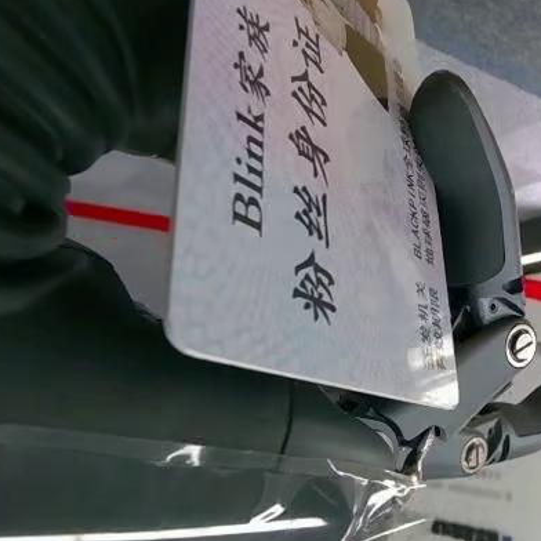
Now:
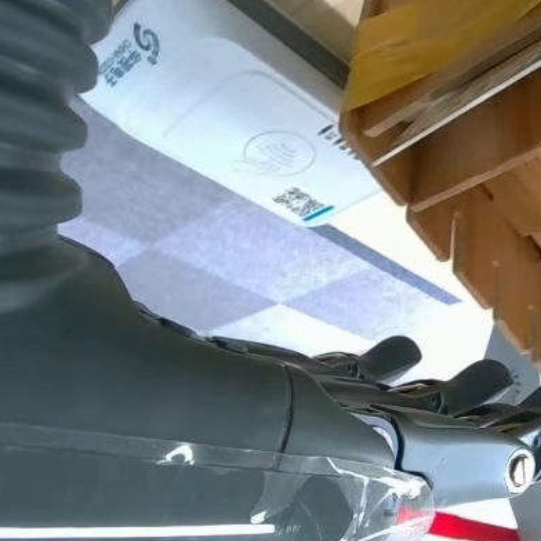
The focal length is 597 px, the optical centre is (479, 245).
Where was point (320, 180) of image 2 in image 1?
out of view
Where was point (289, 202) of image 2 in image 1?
out of view
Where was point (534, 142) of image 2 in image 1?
out of view
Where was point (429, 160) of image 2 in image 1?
out of view
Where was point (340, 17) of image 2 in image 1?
out of view
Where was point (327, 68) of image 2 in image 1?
out of view
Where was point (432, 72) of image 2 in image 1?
out of view
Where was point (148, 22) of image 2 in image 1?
out of view
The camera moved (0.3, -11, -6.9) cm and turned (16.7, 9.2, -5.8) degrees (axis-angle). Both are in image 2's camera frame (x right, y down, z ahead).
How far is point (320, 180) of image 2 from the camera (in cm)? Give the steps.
Same point in image 1: out of view, so can't triangulate
Estimated depth ≈ 25.5 cm
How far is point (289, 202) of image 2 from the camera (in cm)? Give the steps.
Same point in image 1: out of view, so can't triangulate
Estimated depth ≈ 26.9 cm
